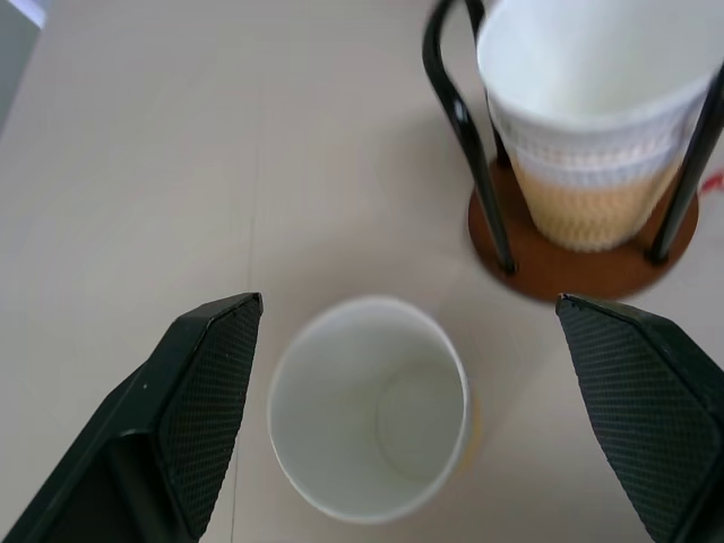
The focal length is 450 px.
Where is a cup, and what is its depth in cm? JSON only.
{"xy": [368, 408], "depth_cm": 21.9}
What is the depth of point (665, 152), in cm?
14.4
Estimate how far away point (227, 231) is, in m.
0.320
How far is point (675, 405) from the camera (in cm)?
6.5
